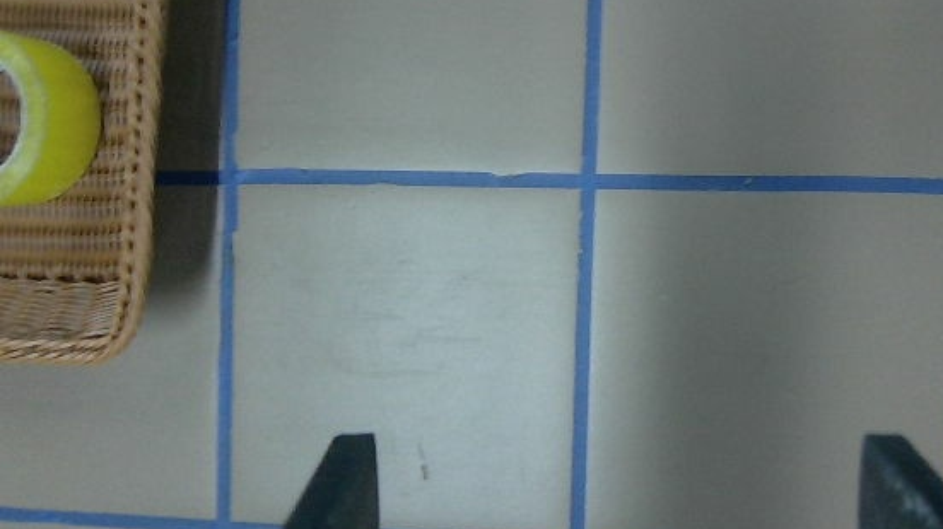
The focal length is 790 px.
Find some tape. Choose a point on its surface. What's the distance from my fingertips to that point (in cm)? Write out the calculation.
Where the fingertips would meet: at (612, 454), depth: about 16.0 cm
Tape: at (52, 154), depth: about 48.7 cm
Ahead = object depth - fingertip depth = 48.7 - 16.0 = 32.7 cm
Right of the fingertips: about -32.0 cm
Down from the fingertips: about -6.7 cm
Straight-line distance = sqrt(ahead^2 + right^2 + down^2) = sqrt(32.7^2 + (-32.0)^2 + (-6.7)^2) = 46.2 cm
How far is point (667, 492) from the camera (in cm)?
51.2
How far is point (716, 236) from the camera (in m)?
0.51
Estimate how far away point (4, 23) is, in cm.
53.3
